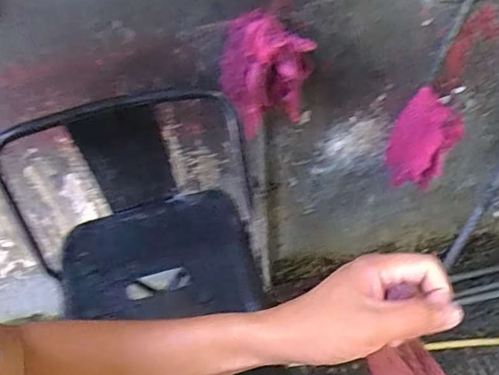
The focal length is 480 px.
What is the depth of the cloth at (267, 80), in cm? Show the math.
Endpoints: (253, 10), (253, 136)
Physical size ≈ 20.8 cm
Apparent size = 136 - 10 = 126 px
Depth = focal length × physical size / apparent size = 480 × 20.8 / 126 = 79.2 cm
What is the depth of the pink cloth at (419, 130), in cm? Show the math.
Endpoints: (441, 99), (393, 184)
Physical size ≈ 19.4 cm
Apparent size = √((441 - 393)² + (184 - 99)²) = 98 px
Depth = focal length × physical size / apparent size = 480 × 19.4 / 98 = 95.0 cm
